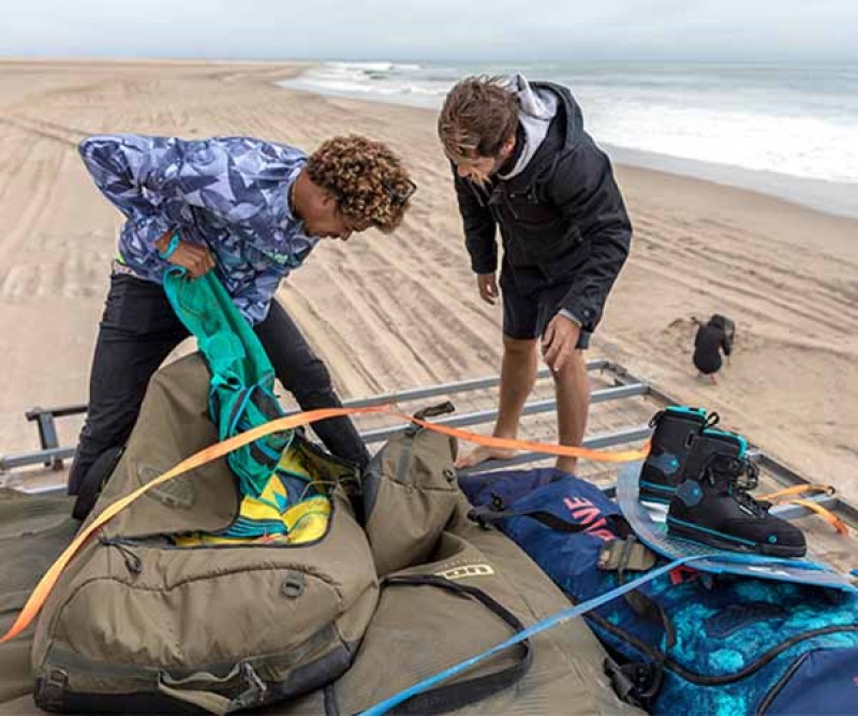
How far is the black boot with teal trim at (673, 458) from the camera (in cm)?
230.5
